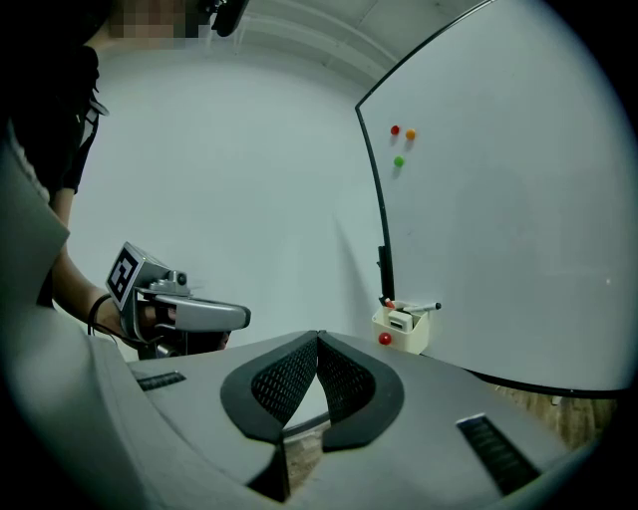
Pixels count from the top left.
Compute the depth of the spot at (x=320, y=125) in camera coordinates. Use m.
About 0.928 metres
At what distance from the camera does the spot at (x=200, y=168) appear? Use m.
About 0.562 metres
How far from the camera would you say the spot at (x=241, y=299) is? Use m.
About 0.612 metres
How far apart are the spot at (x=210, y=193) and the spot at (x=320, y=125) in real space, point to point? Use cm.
About 92.2 centimetres
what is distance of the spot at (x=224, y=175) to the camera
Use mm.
About 618 millimetres
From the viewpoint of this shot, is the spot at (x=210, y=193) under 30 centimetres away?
No
